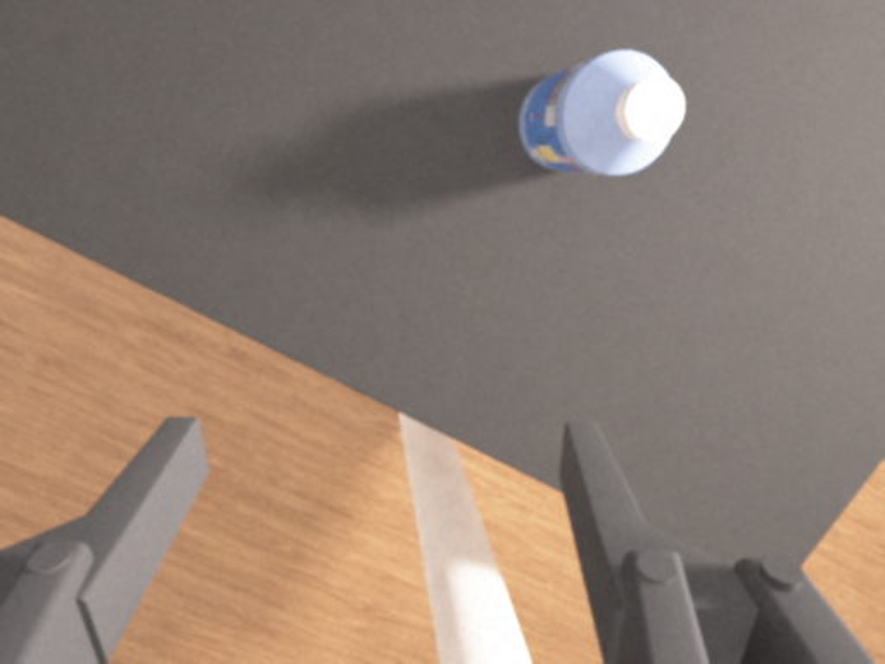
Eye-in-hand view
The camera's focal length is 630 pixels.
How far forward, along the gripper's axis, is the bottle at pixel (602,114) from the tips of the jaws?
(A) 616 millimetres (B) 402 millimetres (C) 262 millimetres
(C)
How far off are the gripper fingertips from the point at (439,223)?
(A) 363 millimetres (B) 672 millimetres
(A)
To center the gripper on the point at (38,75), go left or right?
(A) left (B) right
(A)
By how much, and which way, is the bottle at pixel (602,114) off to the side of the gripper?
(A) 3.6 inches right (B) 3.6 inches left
(A)
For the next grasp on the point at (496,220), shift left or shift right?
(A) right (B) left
(A)
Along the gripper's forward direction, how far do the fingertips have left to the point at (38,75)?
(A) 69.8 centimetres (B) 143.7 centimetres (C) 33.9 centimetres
(C)
